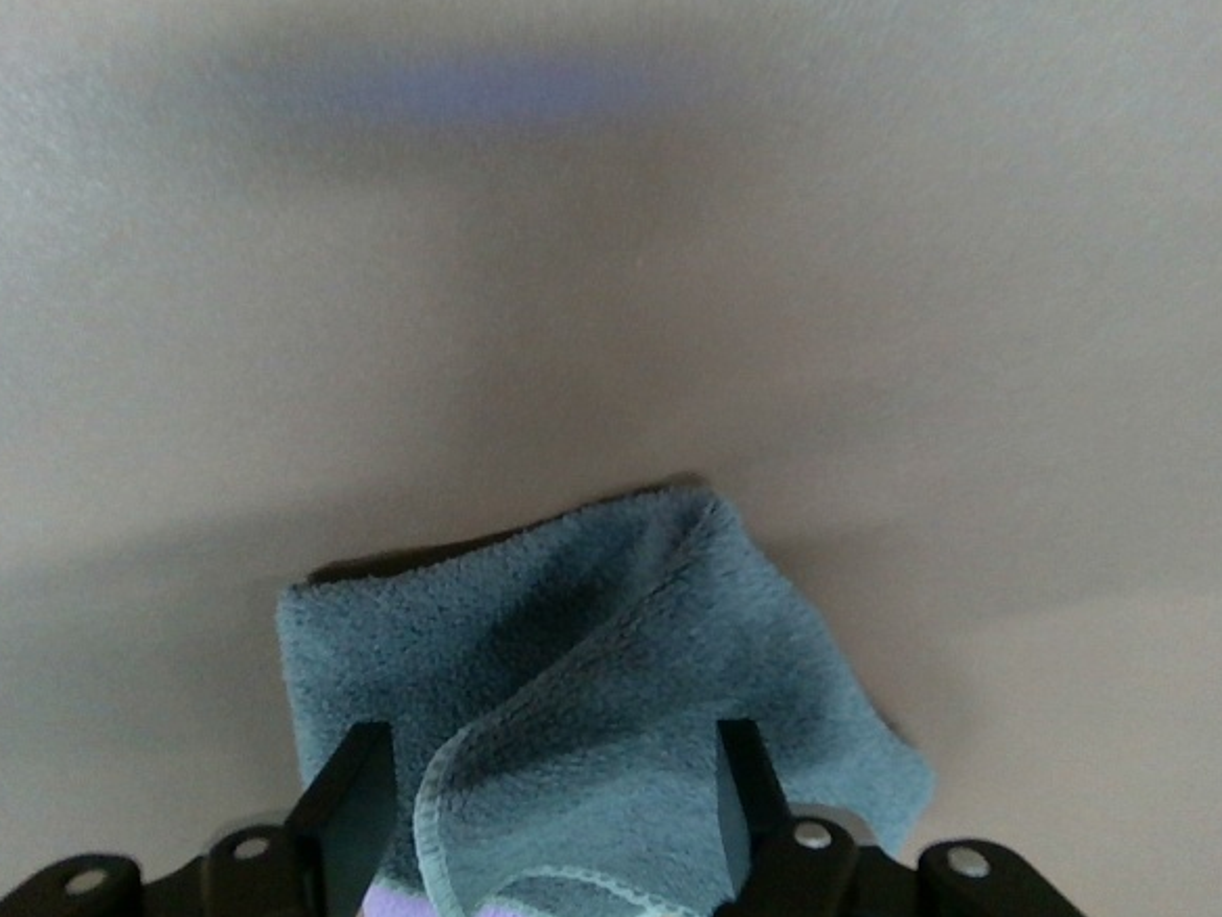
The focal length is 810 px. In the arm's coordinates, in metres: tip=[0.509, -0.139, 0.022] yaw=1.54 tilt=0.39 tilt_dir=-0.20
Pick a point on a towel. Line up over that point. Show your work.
Towel: pixel (551, 671)
Spot straight below the gripper: (556, 750)
Error right in the image ≈ 0.000 m
Error up in the image ≈ 0.016 m
Image right, in the arm's axes = (cos(yaw), sin(yaw)) = (cos(1.54), sin(1.54)) = (0.031, 1.000)
Image up, in the arm's axes = (-sin(yaw), cos(yaw)) = (-1.000, 0.031)
Move = error right × image right + error up × image up = 0.000 × (0.031, 1.000) + 0.016 × (-1.000, 0.031) = (-0.016, 0.000) m
Target = tip + move = (0.509, -0.139) + (-0.016, 0.000) = (0.493, -0.139) m
Distance to move = √((-0.016)² + 0.000²) = 0.016 m
Lined up to begin with (within 0.02 m)? 0.016 < 0.02, so yes
